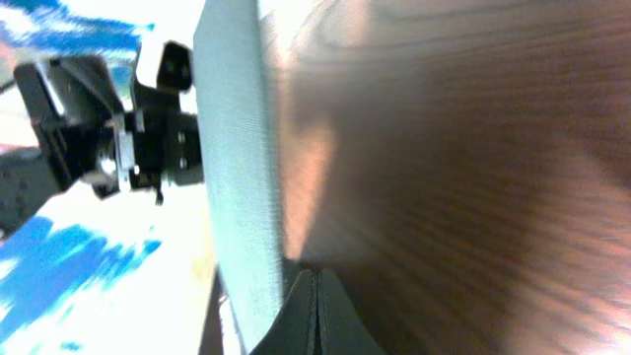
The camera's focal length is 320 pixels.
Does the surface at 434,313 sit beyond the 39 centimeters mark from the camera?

no

